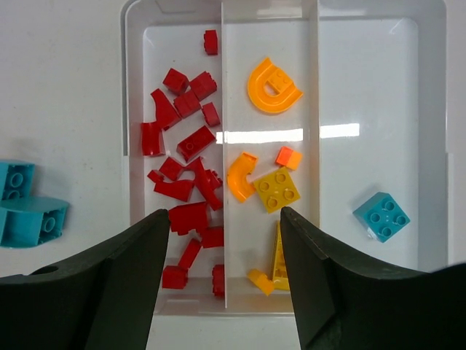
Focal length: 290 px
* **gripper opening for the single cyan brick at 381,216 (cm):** 3.2
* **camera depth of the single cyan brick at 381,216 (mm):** 246
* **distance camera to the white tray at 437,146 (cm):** 24.2
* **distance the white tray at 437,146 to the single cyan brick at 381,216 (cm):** 7.6
